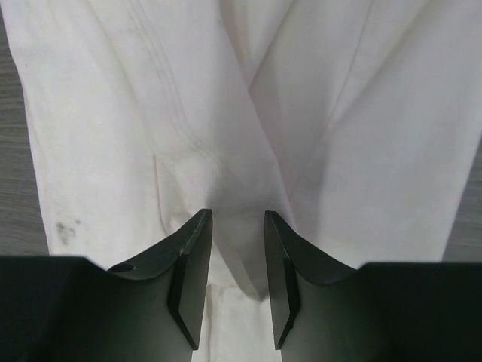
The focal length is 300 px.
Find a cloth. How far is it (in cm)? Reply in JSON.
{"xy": [328, 113], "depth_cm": 13.3}
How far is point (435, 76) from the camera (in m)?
0.117
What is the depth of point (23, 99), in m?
0.184
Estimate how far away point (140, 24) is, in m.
0.138
